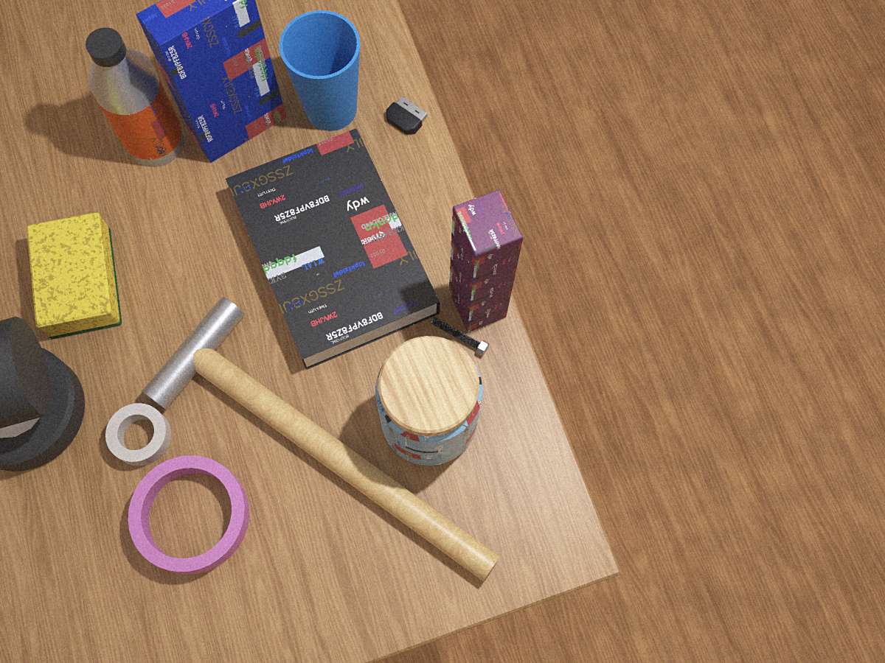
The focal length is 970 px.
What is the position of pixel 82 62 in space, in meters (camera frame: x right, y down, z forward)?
(-0.366, -0.273, 0.990)

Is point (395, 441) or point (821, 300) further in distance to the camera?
point (821, 300)

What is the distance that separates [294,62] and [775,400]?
4.015 ft

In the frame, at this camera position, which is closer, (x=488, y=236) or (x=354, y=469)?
(x=488, y=236)

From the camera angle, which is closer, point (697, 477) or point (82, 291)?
point (82, 291)

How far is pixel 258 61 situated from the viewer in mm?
868

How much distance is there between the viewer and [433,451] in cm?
79.7

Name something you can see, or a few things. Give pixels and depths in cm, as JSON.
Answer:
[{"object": "bolt", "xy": [462, 336], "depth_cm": 88.9}, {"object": "box", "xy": [215, 69], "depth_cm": 84.0}]

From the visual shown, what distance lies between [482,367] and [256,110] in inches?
12.85

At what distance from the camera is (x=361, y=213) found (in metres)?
0.903

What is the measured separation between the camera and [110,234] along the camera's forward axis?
3.031 ft

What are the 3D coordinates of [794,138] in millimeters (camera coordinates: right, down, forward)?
(714, -391, 1977)

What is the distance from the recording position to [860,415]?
5.877ft

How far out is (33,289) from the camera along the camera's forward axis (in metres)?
0.872

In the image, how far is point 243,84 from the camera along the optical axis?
0.882 m

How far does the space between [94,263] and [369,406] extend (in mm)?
279

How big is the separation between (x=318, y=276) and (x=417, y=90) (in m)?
0.234

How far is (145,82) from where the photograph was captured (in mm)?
847
